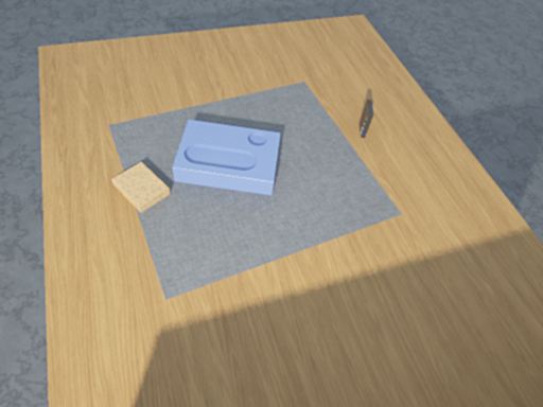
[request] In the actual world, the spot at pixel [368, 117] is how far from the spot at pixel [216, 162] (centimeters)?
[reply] 31.5 centimeters
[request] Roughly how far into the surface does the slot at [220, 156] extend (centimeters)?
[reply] 0.9 centimeters
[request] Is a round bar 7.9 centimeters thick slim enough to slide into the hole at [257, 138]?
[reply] nope
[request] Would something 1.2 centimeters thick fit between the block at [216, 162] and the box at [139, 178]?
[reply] yep
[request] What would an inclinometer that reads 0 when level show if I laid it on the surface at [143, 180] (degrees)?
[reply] 0°
